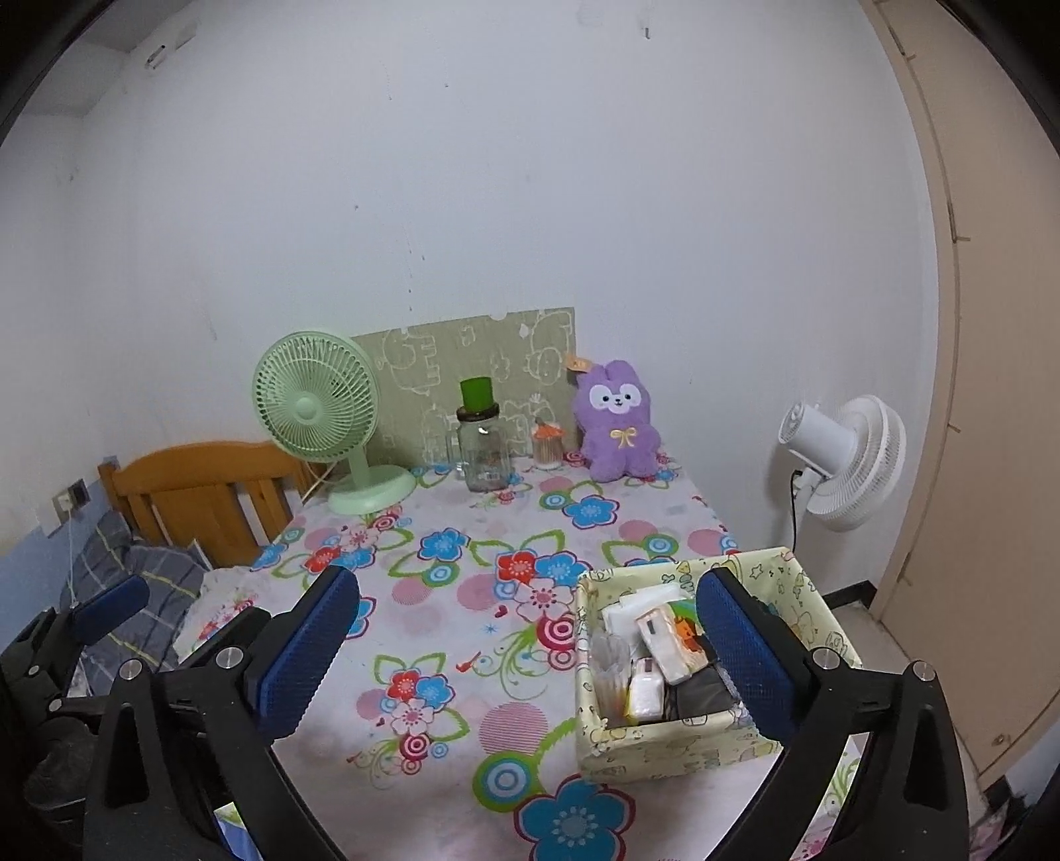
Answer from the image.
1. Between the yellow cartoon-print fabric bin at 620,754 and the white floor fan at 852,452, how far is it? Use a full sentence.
The straight-line distance between the white floor fan at 852,452 and the yellow cartoon-print fabric bin at 620,754 is 29 inches.
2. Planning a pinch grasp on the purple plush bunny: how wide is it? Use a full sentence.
The purple plush bunny is approximately 5 inches in width.
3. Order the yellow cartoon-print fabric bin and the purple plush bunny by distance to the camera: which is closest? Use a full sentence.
Of the yellow cartoon-print fabric bin and the purple plush bunny, nearest the camera position is the yellow cartoon-print fabric bin.
